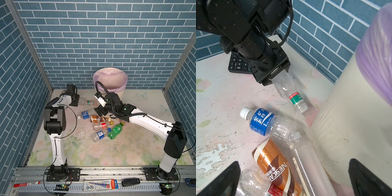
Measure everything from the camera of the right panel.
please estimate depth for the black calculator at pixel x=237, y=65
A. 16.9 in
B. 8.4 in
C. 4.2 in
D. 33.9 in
A
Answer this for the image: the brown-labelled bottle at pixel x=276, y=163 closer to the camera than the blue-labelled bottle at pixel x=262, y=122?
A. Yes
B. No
A
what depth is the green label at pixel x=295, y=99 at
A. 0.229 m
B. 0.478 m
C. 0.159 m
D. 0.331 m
D
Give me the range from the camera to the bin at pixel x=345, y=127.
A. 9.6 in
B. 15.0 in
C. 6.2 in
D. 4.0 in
C
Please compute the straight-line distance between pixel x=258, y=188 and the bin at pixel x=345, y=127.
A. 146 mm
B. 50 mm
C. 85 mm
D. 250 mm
D
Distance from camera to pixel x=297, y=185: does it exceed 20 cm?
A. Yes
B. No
A
